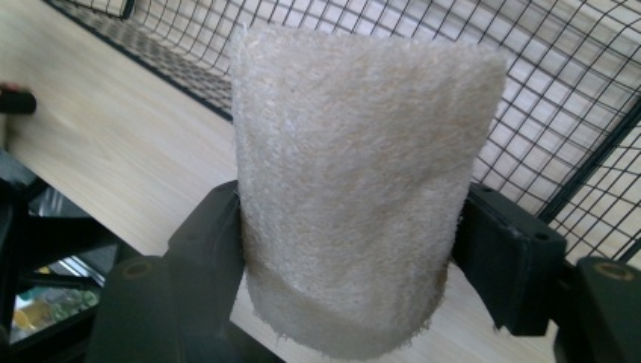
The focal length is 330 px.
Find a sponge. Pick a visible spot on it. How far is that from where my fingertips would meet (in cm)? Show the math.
Where the fingertips would meet: pixel (346, 200), depth ≈ 11.2 cm
Sponge: pixel (355, 175), depth ≈ 5.9 cm
Forward = object depth - fingertip depth = 5.9 - 11.2 = -5.3 cm
Right of the fingertips ≈ -0.2 cm
Down from the fingertips ≈ -0.8 cm
Straight-line distance = √(forward² + right² + down²) = √((-5.3)² + (-0.2)² + (-0.8)²) = 5.4 cm
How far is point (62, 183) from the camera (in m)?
0.346
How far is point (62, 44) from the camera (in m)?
0.316
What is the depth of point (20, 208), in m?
0.383
